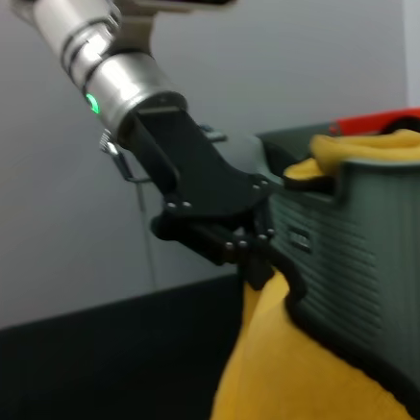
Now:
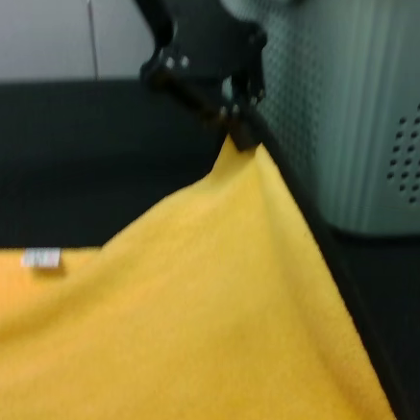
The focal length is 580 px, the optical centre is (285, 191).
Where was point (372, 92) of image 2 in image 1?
out of view
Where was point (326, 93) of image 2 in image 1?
[380, 273]
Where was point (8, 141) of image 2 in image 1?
[89, 369]
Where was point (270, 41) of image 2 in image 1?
[316, 234]
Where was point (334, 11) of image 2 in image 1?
[374, 204]
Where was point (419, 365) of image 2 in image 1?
out of view
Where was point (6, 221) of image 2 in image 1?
out of view
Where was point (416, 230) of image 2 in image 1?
out of view
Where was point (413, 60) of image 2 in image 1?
out of view
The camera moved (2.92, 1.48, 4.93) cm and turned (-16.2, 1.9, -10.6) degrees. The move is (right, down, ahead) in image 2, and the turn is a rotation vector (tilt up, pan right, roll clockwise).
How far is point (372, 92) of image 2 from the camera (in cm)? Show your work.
In image 1: out of view, so can't triangulate
Depth by eye ~ 37.1 cm
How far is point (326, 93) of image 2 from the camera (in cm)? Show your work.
In image 1: (380, 273)
Lens distortion: small
Without the rotation = (380, 273) rotated by (16.2, -1.9, 10.6) degrees = (359, 123)
Shift in x = 359 - 326 = 33 px
Pixels from centre = 359 - 285 = 74 px
Depth = (focal length * move right - pixels from centre * move ahead) / shift = (580 * 2.92 - 74 * 4.93) / 33 = (1693.6 - 364.82) / 33 = 1328.78 / 33 = 40.3 cm
